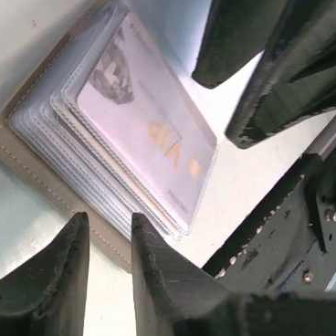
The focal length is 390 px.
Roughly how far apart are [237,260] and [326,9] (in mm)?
188

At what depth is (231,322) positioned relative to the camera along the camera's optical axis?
0.036 m

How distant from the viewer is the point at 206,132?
0.204 meters

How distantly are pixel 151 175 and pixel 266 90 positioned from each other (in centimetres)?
5.7

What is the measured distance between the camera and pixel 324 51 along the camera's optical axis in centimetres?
13.3

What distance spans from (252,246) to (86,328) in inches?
5.44

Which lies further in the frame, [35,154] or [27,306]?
[35,154]

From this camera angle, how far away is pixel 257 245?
285mm

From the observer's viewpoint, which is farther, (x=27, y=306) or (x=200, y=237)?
(x=200, y=237)

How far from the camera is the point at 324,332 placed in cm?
3.3

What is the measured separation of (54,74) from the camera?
14.4 cm

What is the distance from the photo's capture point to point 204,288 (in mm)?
79

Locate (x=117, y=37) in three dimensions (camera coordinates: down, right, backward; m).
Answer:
(-0.051, -0.020, -0.153)

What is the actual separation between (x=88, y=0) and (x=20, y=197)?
89mm

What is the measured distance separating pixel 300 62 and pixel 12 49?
10.2cm

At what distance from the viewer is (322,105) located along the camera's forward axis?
0.152 metres

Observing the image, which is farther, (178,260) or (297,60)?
(297,60)

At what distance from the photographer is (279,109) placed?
14.8 centimetres

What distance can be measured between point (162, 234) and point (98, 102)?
72 mm

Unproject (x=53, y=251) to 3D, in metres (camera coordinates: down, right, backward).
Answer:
(0.022, -0.030, -0.099)

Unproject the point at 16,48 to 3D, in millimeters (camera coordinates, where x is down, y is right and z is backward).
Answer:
(-46, -58, -145)

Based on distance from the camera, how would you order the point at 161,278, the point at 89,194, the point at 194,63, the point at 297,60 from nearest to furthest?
the point at 161,278 → the point at 297,60 → the point at 89,194 → the point at 194,63

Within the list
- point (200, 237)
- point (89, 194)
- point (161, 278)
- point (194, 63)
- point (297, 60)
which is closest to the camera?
point (161, 278)
